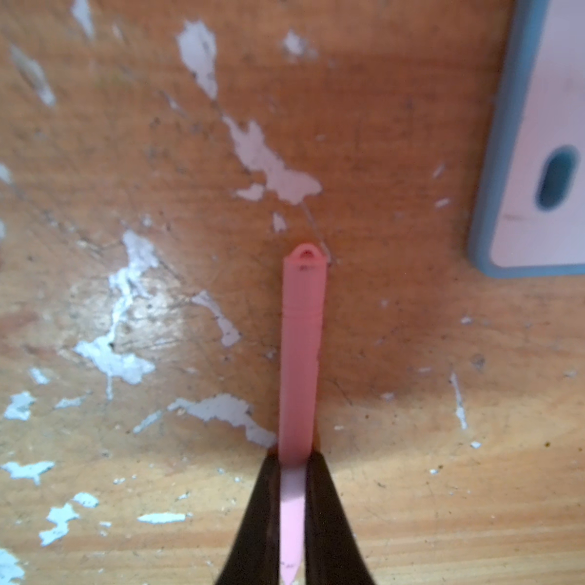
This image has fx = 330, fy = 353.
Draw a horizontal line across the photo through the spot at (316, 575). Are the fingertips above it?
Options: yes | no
yes
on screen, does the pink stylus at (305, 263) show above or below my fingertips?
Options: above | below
above
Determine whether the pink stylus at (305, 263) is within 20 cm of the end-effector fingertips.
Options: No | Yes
Yes
